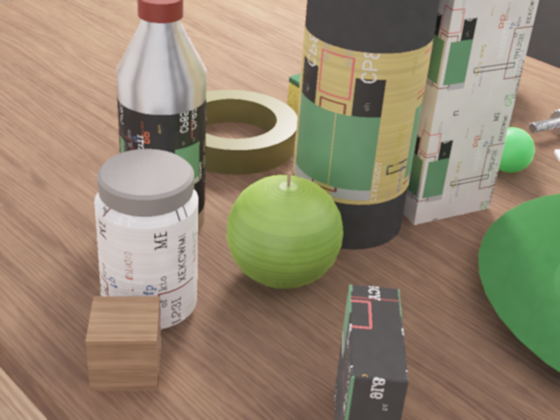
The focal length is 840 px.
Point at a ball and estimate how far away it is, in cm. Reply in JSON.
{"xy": [516, 150], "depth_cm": 70.6}
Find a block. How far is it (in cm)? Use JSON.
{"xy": [124, 344], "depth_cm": 47.1}
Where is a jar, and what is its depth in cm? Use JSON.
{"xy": [149, 230], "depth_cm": 48.5}
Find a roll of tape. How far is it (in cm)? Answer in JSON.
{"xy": [253, 149], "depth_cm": 69.0}
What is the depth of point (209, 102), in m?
0.758
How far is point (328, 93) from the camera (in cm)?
56.1
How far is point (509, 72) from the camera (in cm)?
60.9
